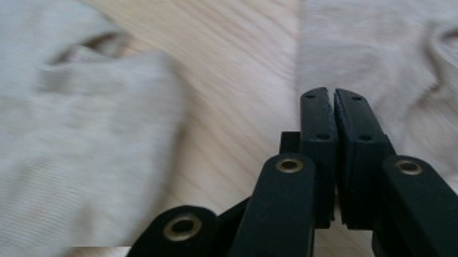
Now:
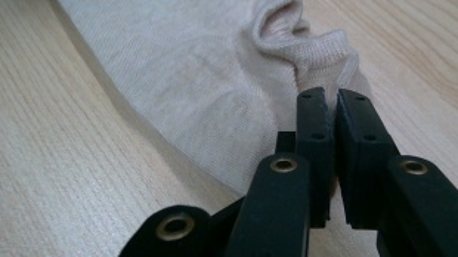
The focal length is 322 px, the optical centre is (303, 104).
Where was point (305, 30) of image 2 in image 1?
[113, 35]
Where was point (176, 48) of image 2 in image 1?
out of view
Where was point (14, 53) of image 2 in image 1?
out of view
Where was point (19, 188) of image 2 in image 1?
out of view
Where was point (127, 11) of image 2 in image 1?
out of view
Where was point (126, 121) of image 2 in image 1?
out of view
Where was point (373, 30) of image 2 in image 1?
[207, 16]
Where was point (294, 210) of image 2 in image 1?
on the gripper
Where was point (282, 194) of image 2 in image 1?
on the gripper
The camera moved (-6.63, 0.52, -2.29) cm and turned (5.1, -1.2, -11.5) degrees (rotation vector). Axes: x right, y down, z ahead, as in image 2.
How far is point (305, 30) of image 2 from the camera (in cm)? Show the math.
Match in image 1: (113, 35)
Lens distortion: small
Corrected for the turn = (113, 35) rotated by (-5.1, 1.2, 11.5) degrees = (140, 30)
Parallax in x = 140 − 305 = -165 px
Pixels from centre = 140 − 303 = -163 px
Depth = (focal length × move right − pixels from centre × move ahead) / parallax = (322 × (-6.63) − (-163) × (-2.29)) / (-165) = (-2134.86 − 373.27) / (-165) = -2508.13 / (-165) = 15.2 cm
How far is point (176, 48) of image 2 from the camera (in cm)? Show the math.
Match in image 1: out of view, so can't triangulate
Depth ≈ 12.5 cm
